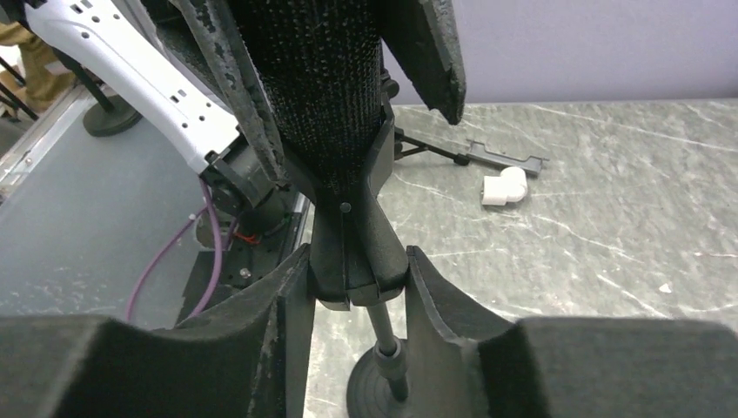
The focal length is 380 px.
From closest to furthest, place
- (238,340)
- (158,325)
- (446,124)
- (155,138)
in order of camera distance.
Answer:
(238,340)
(158,325)
(446,124)
(155,138)

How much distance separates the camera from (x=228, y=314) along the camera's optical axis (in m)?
0.081

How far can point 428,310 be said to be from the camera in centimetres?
8.4

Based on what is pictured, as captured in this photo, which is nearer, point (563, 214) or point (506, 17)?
point (563, 214)

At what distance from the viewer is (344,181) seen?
131 mm

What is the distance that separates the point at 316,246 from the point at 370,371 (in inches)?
12.16

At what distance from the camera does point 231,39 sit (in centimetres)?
7.6

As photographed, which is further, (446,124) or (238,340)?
(446,124)

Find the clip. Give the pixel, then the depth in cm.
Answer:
(352, 248), 12.7 cm

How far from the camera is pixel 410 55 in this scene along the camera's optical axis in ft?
0.313

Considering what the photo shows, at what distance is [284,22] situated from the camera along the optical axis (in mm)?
87

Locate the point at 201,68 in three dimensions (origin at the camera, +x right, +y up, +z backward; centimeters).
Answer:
(-5.0, 4.0, -10.8)

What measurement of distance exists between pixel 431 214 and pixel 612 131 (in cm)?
31.5

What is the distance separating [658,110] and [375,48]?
661 mm

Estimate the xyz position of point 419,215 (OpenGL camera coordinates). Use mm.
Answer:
(59, -11, -509)

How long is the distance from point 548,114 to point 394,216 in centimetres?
31.1

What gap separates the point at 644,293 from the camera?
16.37 inches

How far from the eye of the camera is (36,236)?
557 mm
